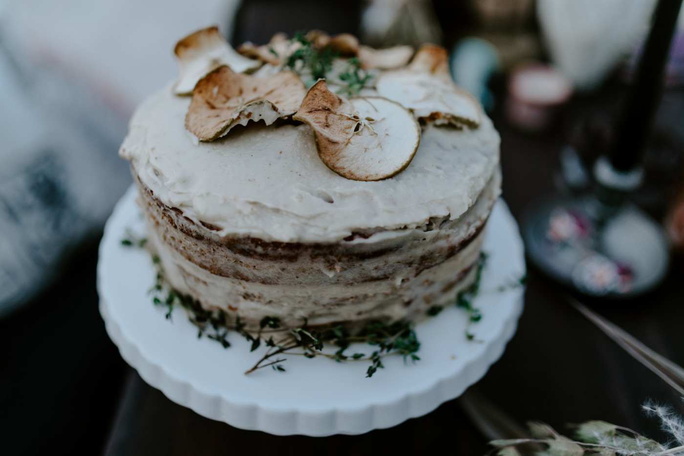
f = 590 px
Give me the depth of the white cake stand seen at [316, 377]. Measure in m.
around 0.351 m
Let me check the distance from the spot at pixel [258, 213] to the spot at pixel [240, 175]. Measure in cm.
around 2.6 cm
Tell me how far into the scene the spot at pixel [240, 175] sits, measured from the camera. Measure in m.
around 0.320 m
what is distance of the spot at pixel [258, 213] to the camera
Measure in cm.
around 30.9 cm
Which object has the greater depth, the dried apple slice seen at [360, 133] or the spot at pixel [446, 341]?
the spot at pixel [446, 341]
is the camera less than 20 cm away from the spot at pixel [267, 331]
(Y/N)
N
